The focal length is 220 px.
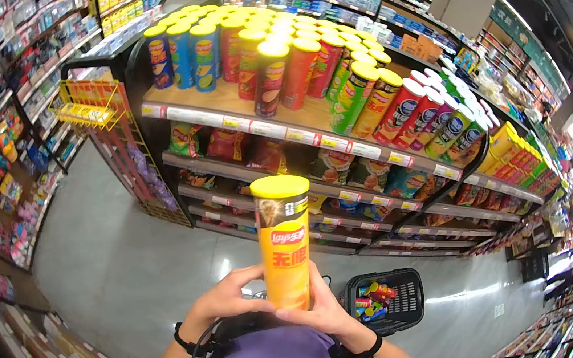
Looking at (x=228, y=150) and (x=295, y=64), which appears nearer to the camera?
(x=295, y=64)

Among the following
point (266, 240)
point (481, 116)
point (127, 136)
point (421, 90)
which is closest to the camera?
point (266, 240)

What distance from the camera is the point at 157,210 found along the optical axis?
1287 mm

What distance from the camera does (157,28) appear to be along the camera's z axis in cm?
45.6

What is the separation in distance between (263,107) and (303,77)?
130mm

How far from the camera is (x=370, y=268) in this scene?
176.6 centimetres

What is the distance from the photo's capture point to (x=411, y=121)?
0.55m

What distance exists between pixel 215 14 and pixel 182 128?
1.310 ft

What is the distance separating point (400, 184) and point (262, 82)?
0.65 metres

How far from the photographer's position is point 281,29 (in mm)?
516

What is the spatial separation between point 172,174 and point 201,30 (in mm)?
710

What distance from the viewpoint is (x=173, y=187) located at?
1.04 m

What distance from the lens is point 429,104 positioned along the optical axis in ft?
1.58

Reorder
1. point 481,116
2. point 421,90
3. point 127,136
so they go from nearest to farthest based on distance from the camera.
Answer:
point 421,90
point 481,116
point 127,136

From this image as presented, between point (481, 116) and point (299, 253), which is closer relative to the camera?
point (299, 253)

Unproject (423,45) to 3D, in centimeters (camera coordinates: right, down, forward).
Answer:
(73.4, -70.1, 86.4)

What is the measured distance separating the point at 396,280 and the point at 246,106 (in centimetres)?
150.0

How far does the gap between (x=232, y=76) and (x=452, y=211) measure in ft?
4.12

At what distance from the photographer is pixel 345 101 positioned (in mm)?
526

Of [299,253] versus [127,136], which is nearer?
[299,253]

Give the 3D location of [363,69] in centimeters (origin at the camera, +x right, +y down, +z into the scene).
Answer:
(18.1, -25.4, 45.6)

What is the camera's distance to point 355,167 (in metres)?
0.85

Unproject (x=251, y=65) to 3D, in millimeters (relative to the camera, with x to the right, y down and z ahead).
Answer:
(-93, -292, 519)
